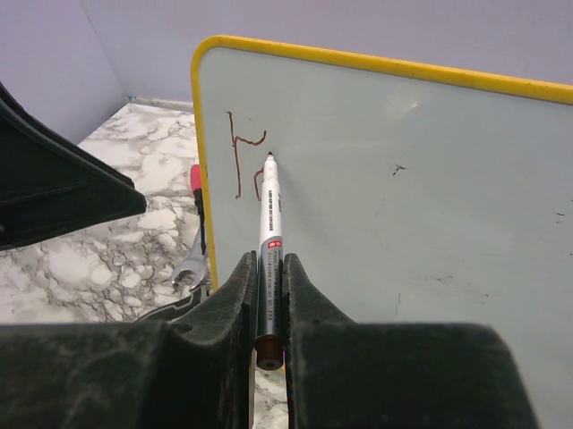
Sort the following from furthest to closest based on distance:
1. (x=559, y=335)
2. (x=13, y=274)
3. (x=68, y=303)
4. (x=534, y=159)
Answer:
(x=13, y=274) → (x=68, y=303) → (x=559, y=335) → (x=534, y=159)

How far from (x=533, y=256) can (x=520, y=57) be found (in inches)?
15.24

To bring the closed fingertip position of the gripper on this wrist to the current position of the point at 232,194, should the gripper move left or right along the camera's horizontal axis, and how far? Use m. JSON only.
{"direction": "left", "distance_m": 0.035}

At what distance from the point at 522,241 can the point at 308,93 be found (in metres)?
0.127

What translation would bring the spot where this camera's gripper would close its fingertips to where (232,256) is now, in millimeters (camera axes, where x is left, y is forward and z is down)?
(40, 137, 13)

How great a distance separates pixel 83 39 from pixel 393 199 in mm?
728

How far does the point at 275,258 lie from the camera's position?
14.0cm

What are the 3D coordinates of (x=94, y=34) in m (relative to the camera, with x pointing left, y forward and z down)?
(0.381, 0.677, -0.357)

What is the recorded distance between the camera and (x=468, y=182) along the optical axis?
0.163 meters

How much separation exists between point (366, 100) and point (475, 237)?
0.087 m

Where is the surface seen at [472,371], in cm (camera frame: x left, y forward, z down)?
(-1.7, 3.1, 1.4)

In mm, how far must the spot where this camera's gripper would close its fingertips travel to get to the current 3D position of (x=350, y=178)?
73

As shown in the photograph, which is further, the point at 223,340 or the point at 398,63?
the point at 398,63

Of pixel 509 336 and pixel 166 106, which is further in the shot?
pixel 166 106

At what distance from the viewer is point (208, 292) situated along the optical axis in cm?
40.4

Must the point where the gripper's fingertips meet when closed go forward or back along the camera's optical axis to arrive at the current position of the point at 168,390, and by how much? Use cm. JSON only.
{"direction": "back", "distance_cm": 10.7}

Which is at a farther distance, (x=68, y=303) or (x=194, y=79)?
(x=68, y=303)

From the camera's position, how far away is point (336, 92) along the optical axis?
0.176 metres

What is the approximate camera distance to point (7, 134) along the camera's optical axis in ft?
0.539

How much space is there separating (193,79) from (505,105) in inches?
6.70

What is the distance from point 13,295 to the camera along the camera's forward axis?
1.431 feet

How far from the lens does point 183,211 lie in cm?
50.4

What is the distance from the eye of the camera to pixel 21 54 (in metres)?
0.566

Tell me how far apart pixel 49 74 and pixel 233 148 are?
583 millimetres

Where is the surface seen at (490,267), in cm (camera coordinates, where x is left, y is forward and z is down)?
(-10.2, 17.7, 2.6)

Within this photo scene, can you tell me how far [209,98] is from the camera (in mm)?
219

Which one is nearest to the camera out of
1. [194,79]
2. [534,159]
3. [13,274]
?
[534,159]
